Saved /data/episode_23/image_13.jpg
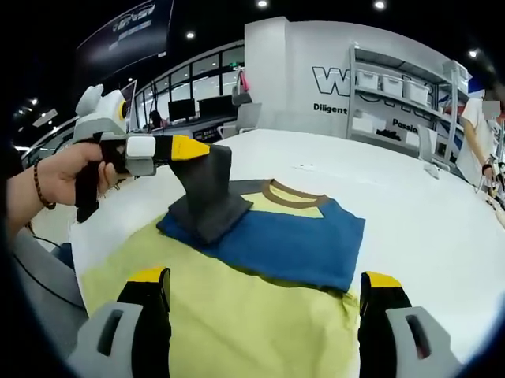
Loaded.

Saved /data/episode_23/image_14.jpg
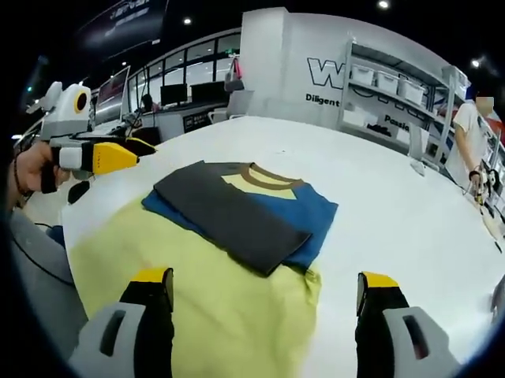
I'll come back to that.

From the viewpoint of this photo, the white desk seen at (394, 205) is 29.9 cm away.
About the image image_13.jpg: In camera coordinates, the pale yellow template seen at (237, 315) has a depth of 13.7 cm.
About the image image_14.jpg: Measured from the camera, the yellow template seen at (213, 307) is 13.7 cm away.
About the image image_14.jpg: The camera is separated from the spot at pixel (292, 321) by 12.2 cm.
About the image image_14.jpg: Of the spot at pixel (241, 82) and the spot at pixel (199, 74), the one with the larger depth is the spot at pixel (199, 74).
